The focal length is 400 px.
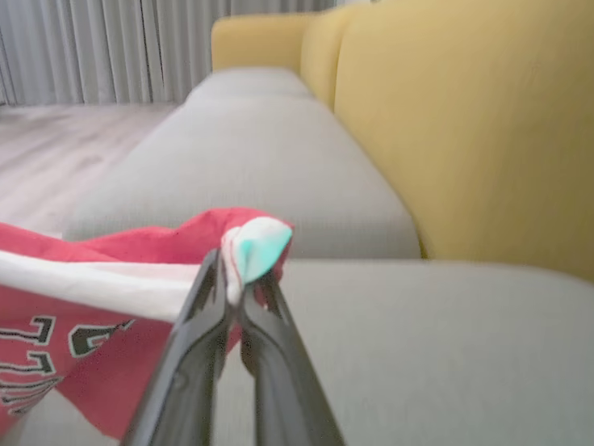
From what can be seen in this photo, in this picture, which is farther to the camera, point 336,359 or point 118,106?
point 118,106

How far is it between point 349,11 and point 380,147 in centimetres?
86.8

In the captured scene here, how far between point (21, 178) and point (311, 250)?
1.67m

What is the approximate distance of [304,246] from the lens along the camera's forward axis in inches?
22.95

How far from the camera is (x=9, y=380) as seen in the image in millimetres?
127

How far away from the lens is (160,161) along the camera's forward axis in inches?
28.61

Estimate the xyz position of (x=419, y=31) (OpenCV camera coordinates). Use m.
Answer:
(0.211, -0.335, 0.740)

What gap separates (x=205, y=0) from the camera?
10.444 ft

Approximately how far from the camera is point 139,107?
10.412ft

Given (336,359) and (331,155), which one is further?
(331,155)

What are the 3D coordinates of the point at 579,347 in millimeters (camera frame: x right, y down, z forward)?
(211, 94, 330)

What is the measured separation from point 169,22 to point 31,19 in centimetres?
119.5

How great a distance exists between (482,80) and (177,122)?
2.609 ft

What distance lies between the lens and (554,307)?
1.262 ft

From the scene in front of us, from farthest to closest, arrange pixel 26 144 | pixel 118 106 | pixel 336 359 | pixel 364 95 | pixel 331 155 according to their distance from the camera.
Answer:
pixel 118 106, pixel 26 144, pixel 364 95, pixel 331 155, pixel 336 359

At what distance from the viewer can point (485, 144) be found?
53.1 cm

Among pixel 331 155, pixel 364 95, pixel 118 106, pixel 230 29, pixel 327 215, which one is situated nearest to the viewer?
pixel 327 215

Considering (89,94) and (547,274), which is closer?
(547,274)

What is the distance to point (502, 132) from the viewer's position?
509 mm

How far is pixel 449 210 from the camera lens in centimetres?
60.1

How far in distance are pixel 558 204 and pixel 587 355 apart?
249 mm

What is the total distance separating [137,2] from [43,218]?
2.60 meters

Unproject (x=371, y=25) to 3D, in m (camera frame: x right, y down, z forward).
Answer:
(0.191, -0.516, 1.086)
